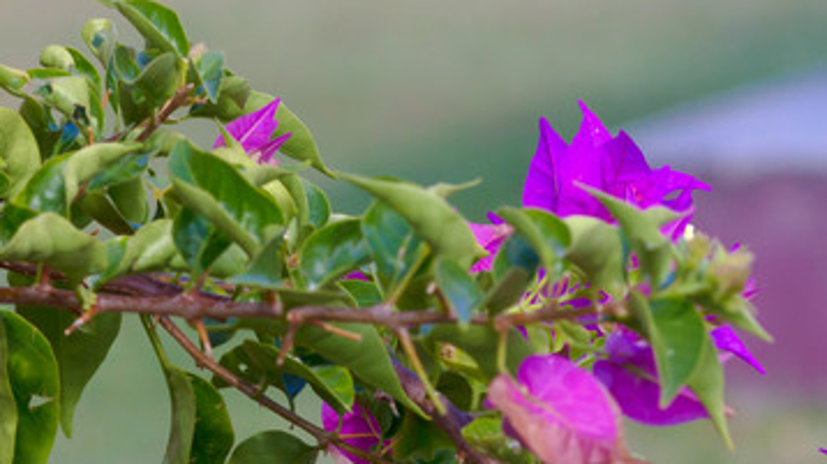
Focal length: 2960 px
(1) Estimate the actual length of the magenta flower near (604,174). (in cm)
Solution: About 4.6 cm.
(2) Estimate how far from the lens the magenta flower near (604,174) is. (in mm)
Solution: Maybe 783 mm.
